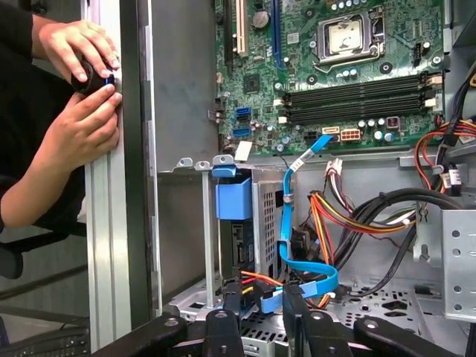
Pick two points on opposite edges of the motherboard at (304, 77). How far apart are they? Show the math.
Physical size: about 24.5 cm
Endpoints: (216, 77), (442, 77)
Size in pixels = 442 - 216 = 226 px
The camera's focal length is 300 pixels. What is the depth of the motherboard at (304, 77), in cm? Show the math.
Distance from the camera = focal length * physical size / size in pixels = 300 * 24.5 / 226 = 32.5 cm
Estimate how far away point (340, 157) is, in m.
0.333
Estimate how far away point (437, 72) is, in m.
0.275
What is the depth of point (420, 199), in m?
0.236
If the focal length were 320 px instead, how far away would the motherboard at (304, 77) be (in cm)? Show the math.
Distance from the camera = focal length * physical size / size in pixels = 320 * 24.5 / 226 = 34.7 cm
